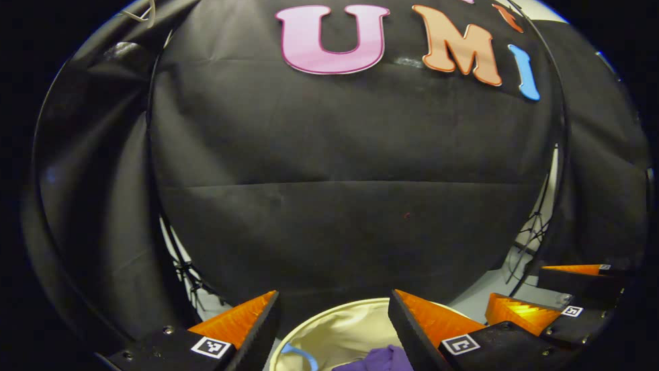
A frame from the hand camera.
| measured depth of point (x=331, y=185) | 50.4 centimetres |
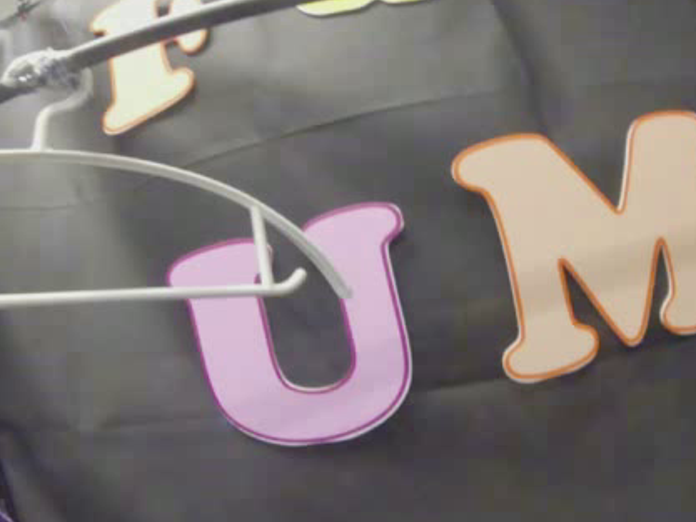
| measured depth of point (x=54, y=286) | 67.4 centimetres |
